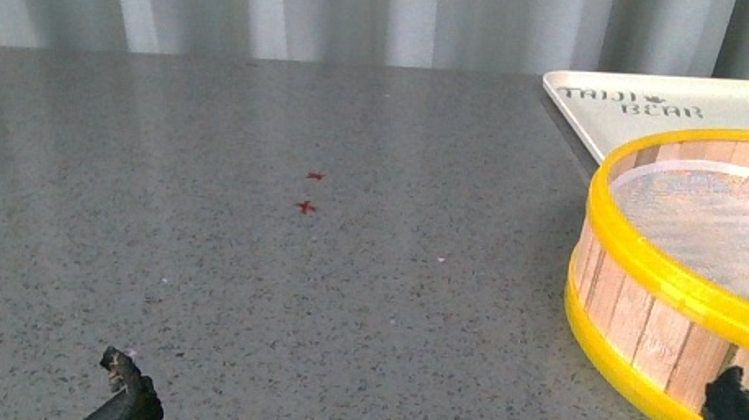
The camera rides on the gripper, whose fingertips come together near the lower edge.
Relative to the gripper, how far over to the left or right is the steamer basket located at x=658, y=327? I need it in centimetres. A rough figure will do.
right by 10 centimetres
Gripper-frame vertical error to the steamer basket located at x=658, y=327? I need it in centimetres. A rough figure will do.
down by 8 centimetres
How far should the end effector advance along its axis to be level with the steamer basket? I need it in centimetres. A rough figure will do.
13 centimetres
